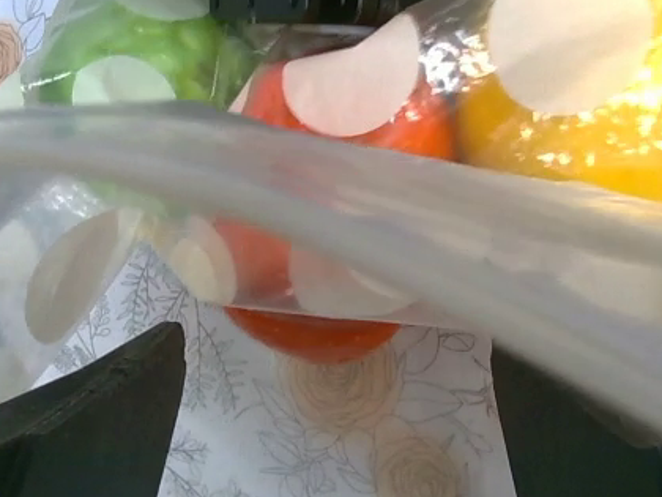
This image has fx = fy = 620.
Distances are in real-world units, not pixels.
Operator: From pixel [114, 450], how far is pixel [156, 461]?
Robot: I get 25 mm.
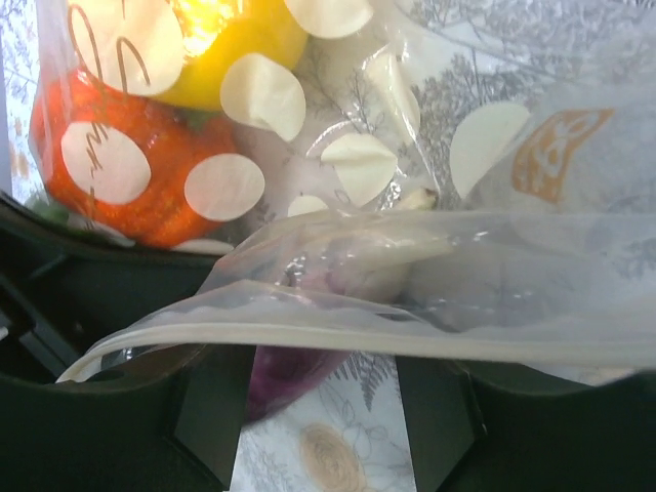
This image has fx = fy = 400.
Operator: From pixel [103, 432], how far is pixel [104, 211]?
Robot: I get 114 mm.
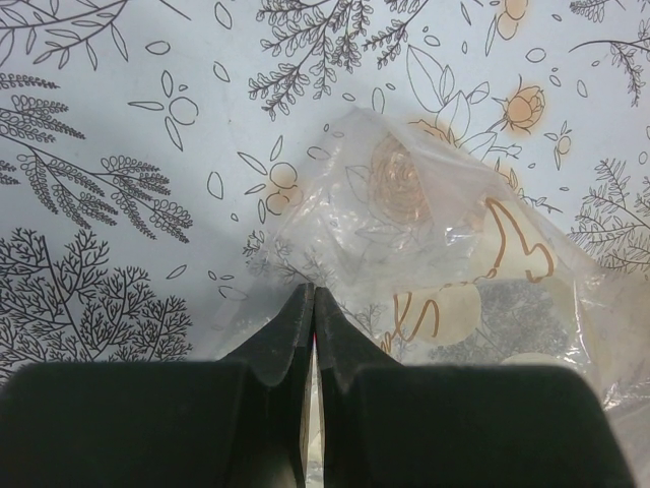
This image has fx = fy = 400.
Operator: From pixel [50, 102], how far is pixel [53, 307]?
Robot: I get 61 mm.
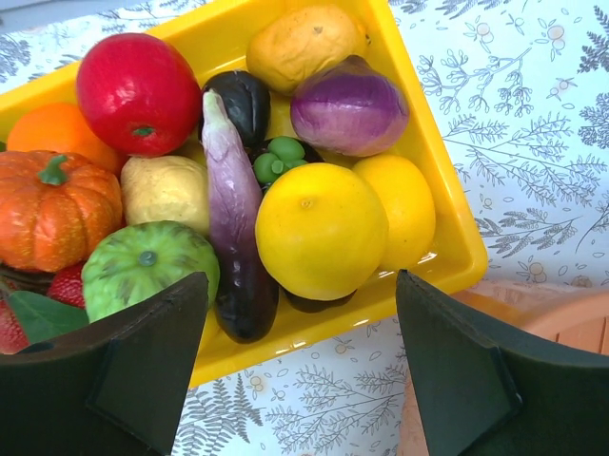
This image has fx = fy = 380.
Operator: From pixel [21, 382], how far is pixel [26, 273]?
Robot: I get 208 mm.
